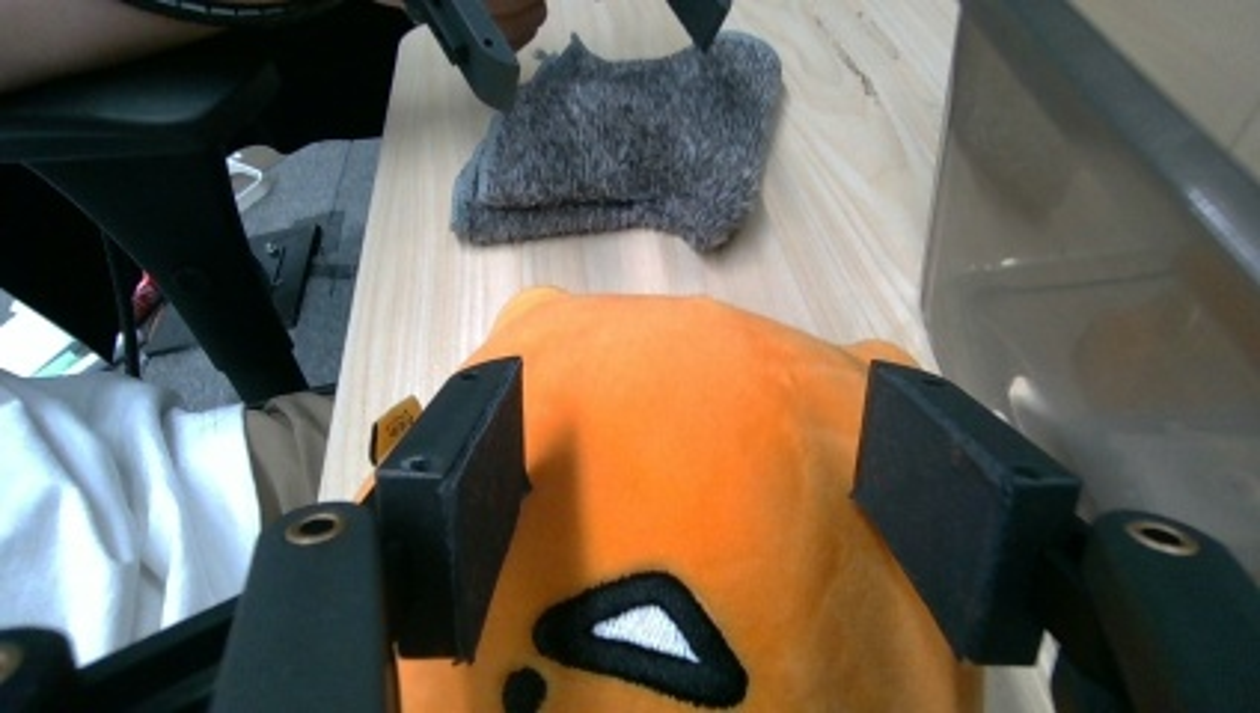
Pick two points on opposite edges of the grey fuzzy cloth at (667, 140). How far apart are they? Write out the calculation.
True span ≈ 12.5 cm
Endpoints: (488, 133), (768, 144)
Span in pixels = sqrt((768 - 488)^2 + (144 - 133)^2) = 280 px
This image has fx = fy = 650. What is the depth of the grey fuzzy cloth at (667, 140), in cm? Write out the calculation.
Depth = focal length * true span / span in pixels = 650 * 12.5 / 280 = 29.0 cm
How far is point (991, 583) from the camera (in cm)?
6.9
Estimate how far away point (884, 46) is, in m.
0.35
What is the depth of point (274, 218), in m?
1.48
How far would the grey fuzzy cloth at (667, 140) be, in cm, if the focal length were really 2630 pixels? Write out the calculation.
Depth = focal length * true span / span in pixels = 2630 * 12.5 / 280 = 117.4 cm
